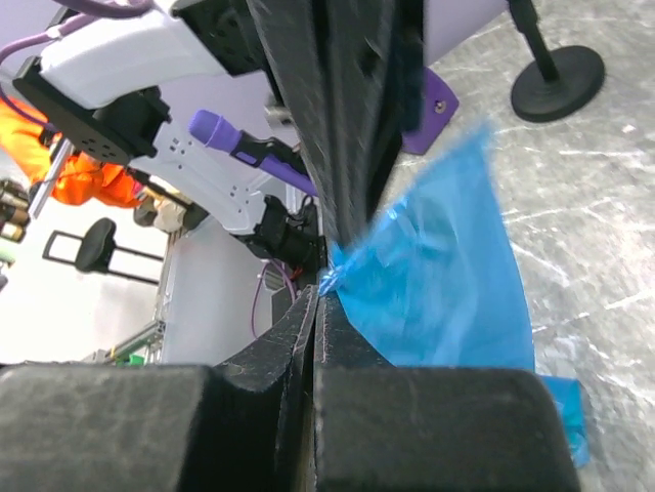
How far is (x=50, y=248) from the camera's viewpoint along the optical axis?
2286 mm

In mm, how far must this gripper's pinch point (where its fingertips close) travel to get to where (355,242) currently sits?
24

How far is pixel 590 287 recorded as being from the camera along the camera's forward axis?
15.72 inches

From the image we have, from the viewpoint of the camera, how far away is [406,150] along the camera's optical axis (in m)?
0.642

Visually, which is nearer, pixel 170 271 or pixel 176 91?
pixel 176 91

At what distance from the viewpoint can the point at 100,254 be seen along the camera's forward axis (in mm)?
2062

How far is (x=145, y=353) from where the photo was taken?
3.203 feet

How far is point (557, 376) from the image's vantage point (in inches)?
15.19

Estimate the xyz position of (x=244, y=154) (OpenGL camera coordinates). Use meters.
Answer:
(-0.131, 0.129, -0.582)

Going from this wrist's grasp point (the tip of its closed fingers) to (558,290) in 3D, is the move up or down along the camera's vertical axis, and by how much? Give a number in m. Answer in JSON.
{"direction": "down", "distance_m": 0.030}

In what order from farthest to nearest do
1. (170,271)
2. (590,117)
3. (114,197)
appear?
(114,197)
(170,271)
(590,117)

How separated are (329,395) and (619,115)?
553 mm

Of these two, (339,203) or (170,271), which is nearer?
(339,203)

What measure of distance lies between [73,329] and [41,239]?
0.554 meters

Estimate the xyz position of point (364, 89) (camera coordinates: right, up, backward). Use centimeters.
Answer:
(1.1, 5.5, -14.2)

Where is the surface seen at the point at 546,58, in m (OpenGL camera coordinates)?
(0.256, 0.224, -0.484)

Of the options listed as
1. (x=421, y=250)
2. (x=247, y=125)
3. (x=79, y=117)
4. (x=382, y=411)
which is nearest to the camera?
(x=382, y=411)

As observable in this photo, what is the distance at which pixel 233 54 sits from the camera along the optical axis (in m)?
0.264

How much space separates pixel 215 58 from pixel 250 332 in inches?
21.32

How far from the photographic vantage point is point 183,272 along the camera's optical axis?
3.360 feet

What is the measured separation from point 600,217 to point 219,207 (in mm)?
462

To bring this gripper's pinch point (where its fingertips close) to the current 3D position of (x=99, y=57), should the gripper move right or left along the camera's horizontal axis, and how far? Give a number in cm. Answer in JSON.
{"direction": "left", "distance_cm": 17.9}

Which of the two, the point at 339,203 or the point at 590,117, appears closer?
the point at 339,203

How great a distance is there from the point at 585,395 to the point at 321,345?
379mm

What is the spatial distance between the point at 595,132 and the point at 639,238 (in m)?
0.143

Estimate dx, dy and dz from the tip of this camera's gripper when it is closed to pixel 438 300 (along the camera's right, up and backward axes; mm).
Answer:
(44, -3, -1)

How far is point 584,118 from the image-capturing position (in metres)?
0.478
